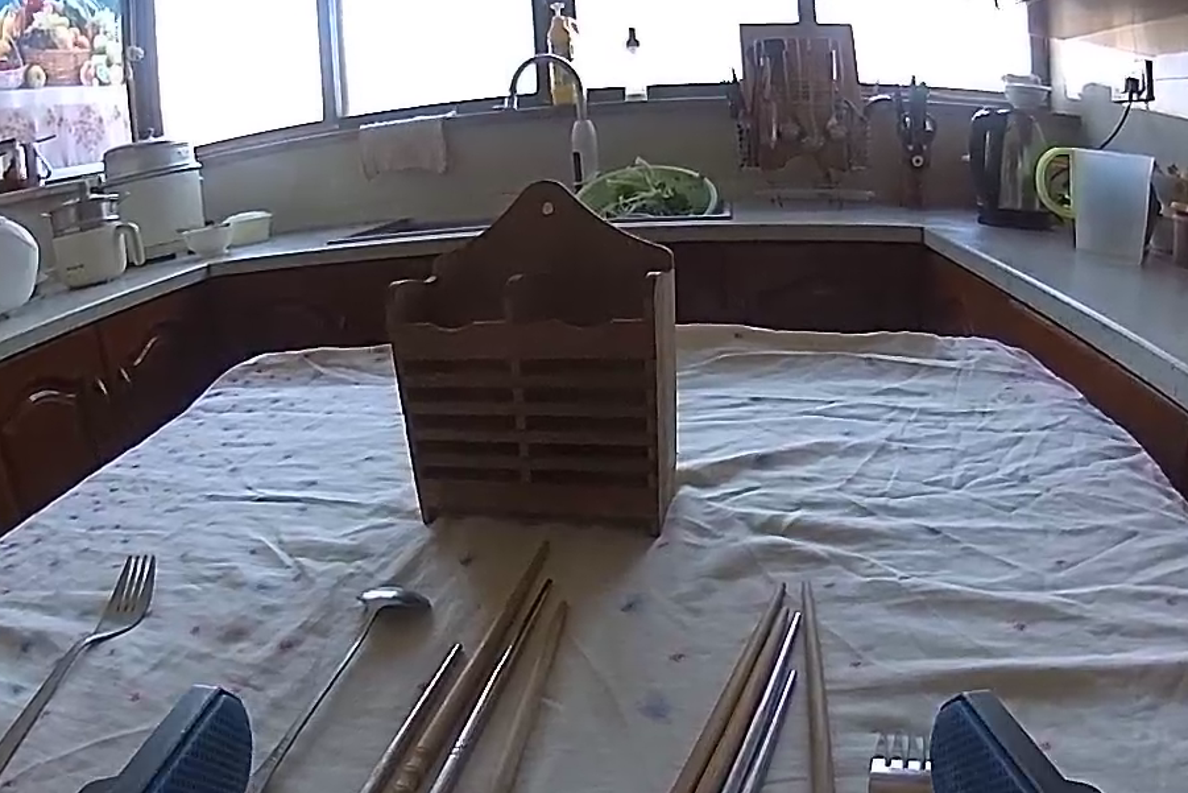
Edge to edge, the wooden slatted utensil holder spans 15.3 centimeters.
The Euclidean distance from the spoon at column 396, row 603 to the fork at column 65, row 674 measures 17.2 centimeters.
